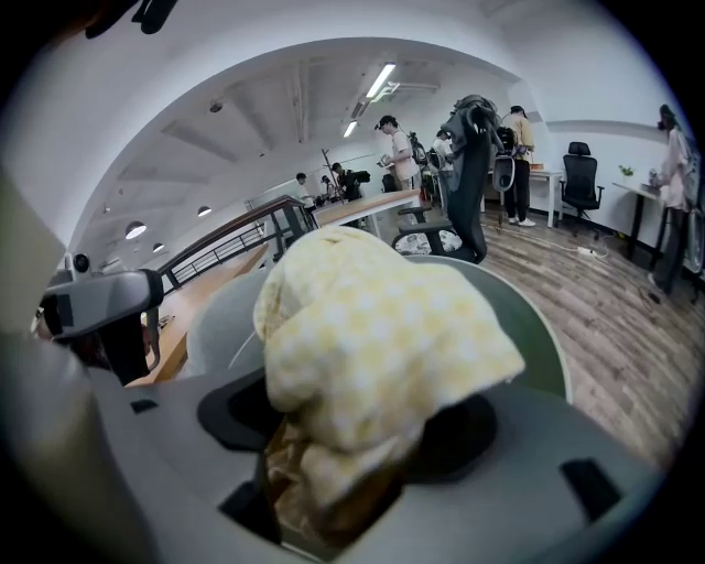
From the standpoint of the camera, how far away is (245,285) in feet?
0.983

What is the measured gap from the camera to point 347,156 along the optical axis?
15.505ft

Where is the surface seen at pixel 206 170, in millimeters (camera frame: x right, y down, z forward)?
(-4068, -3220, 3433)

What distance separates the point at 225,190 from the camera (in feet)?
14.015

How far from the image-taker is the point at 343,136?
4.334 meters

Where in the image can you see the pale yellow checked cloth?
(375, 329)

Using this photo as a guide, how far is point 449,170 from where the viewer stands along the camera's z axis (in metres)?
2.388

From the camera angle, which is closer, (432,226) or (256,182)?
(432,226)

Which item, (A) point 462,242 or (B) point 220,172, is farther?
(B) point 220,172

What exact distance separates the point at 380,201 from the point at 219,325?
3.685 feet

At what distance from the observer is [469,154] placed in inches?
23.02

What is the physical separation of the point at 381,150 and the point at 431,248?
596.3cm

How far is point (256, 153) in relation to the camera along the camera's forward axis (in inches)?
157.51

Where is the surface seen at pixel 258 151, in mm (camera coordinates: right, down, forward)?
(-2692, -3959, 3978)

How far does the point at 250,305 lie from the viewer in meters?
0.277

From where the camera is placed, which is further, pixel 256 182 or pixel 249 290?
pixel 256 182

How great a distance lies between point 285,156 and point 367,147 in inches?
105.22

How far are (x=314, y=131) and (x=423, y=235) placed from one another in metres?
5.418
